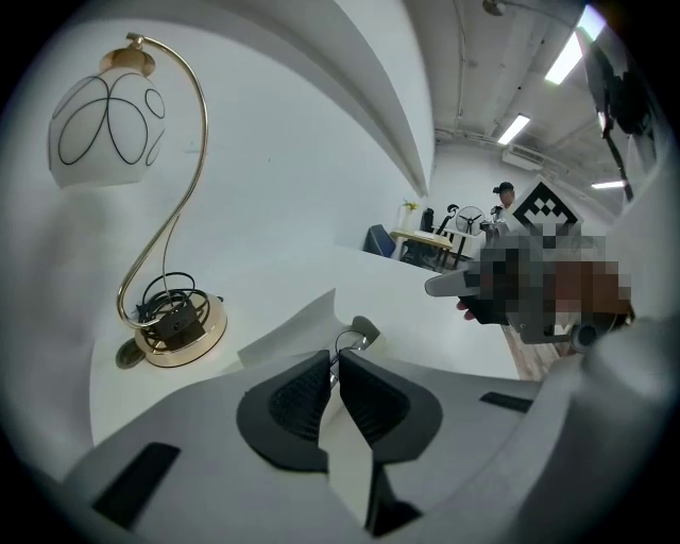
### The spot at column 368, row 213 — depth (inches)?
Roughly 37.9 inches from the viewpoint.

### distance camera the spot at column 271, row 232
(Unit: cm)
About 41.9 centimeters.

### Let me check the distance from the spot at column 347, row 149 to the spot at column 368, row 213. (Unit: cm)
~43.8 centimeters

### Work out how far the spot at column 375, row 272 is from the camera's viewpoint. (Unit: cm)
46.5 centimeters.

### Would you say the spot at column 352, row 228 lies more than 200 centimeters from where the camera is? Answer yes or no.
no

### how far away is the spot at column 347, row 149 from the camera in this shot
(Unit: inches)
Estimated at 22.8 inches.

